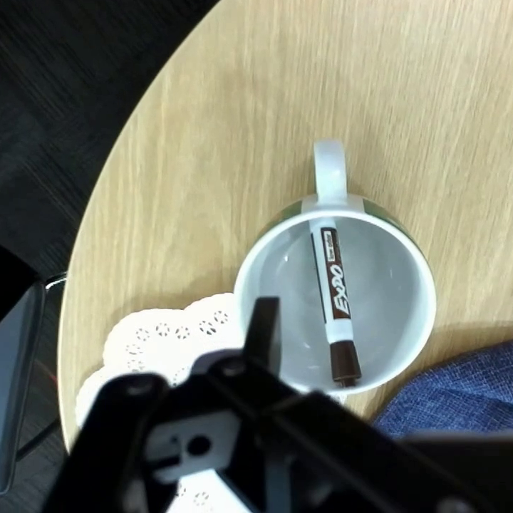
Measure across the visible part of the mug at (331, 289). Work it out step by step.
Physical span ≈ 12.3 cm
Edge pixels: (277, 215), (395, 375)
Span in pixels = sqrt((395 - 277)^2 + (375 - 215)^2) = 199 px
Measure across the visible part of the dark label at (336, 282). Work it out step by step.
Physical span ≈ 6.3 cm
Edge pixels: (329, 228), (342, 319)
Span in pixels = sqrt((342 - 329)^2 + (319 - 228)^2) = 92 px
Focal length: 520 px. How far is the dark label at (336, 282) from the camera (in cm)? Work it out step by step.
Distance = focal length * physical span / span in pixels = 520 * 6.3 / 92 = 35.6 cm
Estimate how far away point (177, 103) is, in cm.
35.6
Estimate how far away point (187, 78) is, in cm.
35.0
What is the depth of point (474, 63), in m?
0.345
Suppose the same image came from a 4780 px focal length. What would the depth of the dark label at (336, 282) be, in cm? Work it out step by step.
Distance = focal length * physical span / span in pixels = 4780 * 6.3 / 92 = 327.3 cm
